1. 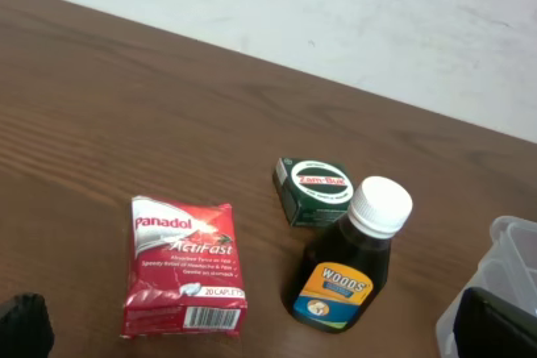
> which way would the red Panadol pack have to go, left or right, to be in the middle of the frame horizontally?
right
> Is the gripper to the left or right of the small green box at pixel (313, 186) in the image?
left
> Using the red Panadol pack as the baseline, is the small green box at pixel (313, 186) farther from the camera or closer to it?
farther
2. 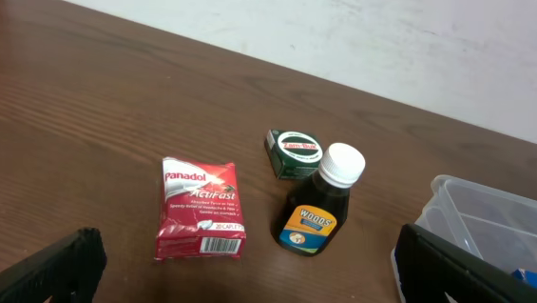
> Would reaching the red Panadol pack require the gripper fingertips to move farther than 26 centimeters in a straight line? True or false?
false
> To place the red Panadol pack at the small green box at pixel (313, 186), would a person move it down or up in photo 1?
up
